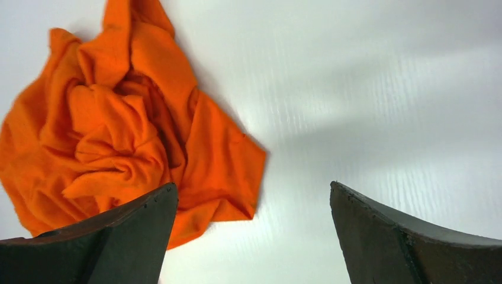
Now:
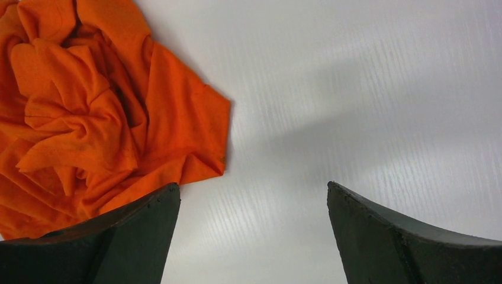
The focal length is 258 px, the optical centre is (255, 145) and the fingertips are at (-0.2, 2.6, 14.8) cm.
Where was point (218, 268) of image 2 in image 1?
out of view
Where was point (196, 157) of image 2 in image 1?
[229, 202]
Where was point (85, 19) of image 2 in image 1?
[138, 68]
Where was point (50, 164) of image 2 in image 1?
[92, 193]
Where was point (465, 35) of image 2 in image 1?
out of view
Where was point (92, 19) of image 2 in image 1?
[145, 69]
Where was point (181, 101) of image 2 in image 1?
[219, 148]
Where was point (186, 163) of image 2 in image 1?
[219, 206]
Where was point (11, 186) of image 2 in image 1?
[53, 207]
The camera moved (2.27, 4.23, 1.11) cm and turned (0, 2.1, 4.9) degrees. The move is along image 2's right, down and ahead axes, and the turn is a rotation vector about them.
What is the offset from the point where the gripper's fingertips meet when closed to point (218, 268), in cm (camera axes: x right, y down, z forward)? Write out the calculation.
In image 1: out of view, so can't triangulate
Estimated depth ≈ 25.4 cm
Right of the camera = (x − centre x) × depth / focal length = (218 − 255) × 25.4 / 258 = -3.6 cm
Down from the camera = (y − centre y) × depth / focal length = (268 − 145) × 25.4 / 258 = 12.1 cm
From the fingertips = (right, down, depth) − fingertips = (-3.6, 12.1, 25.4) − (-0.2, 2.6, 14.8) = (-3.4, 9.5, 10.6) cm
Between the fingers? no
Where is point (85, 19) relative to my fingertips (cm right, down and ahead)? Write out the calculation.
In image 1: (138, 68)
Lens distortion: small
With the camera's turn undone = (138, 68) rotated by (0, -2.1, -4.9) degrees = (120, 77)
Disparity in y = 77 − 19 = 58 px
Pixels from centre = 77 − 145 = -68 px
Depth = (focal length × move down − pixels from centre × move ahead) / disparity = (258 × 4.23 − (-68) × 1.11) / 58 = (1091.34 − (-75.48)) / 58 = 1166.82 / 58 = 20.1 cm
Right of the camera ≈ -13.5 cm
Down from the camera ≈ -10.1 cm
From the fingertips = (right, down, depth) − fingertips = (-13.5, -10.1, 20.1) − (-0.2, 2.6, 14.8) = (-13.3, -12.7, 5.3) cm
Between the fingers? no
